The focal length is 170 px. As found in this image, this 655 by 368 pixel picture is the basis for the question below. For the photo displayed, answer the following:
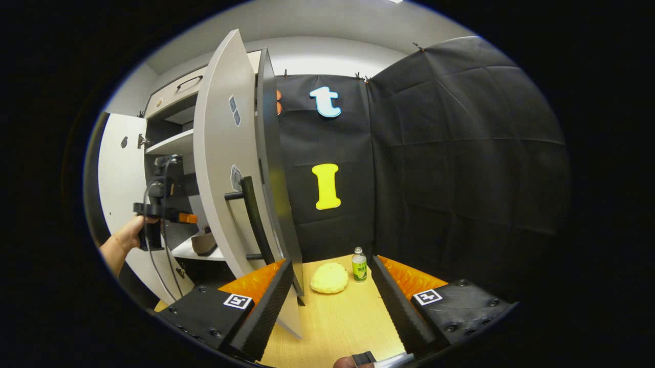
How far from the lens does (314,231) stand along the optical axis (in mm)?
1085

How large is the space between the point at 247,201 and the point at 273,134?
0.402 meters

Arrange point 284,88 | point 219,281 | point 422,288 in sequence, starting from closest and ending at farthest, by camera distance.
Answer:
1. point 422,288
2. point 219,281
3. point 284,88

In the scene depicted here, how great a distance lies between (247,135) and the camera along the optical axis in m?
0.297

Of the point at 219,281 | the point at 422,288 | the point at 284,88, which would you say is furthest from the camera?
the point at 284,88

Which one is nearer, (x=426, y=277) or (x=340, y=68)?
(x=426, y=277)

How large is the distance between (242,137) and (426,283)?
0.342 m

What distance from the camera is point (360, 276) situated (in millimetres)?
647

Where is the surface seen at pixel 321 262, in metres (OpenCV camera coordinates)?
(-0.044, 0.501, 0.881)

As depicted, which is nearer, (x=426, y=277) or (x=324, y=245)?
(x=426, y=277)

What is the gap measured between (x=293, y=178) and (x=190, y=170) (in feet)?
2.035

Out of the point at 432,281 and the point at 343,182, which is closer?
the point at 432,281

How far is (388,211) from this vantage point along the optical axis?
3.500 ft

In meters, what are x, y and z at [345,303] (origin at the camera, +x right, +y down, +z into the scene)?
(0.072, 0.560, 0.531)

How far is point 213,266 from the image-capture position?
61.1cm

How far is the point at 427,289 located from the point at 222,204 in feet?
0.697

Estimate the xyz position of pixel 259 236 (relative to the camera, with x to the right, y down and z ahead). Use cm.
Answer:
(-8.6, 6.9, 18.5)

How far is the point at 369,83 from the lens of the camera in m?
1.025

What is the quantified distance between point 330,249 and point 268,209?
0.888 m

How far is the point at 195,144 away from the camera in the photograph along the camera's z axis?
4.95 inches

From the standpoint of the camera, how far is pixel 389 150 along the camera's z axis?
0.979 meters

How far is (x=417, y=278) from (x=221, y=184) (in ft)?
0.724

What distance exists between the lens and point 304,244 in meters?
1.070
